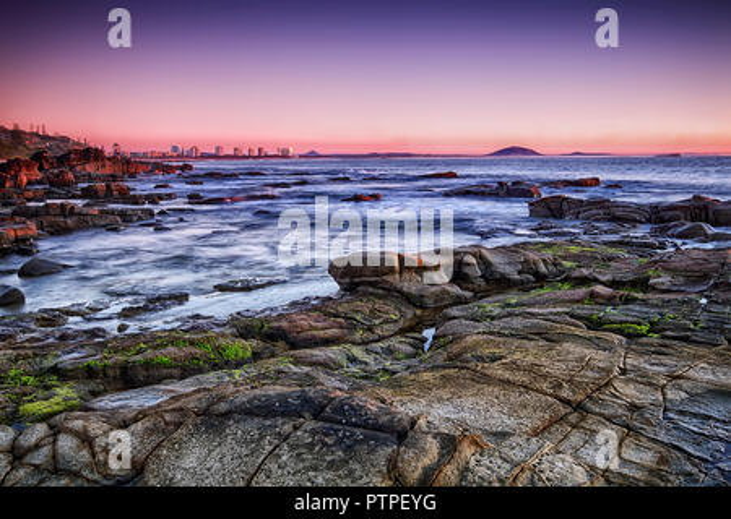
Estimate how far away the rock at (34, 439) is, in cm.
384.3
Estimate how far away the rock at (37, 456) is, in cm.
362.7
